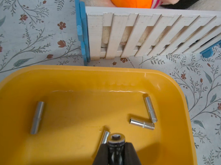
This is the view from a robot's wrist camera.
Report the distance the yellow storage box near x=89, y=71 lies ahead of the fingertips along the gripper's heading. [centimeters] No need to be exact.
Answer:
7 centimeters or so.
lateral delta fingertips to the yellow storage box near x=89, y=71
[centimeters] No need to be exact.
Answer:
That's 4 centimeters left.
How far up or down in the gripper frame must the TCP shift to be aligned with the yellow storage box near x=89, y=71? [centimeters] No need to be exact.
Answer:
Should be 4 centimeters up.
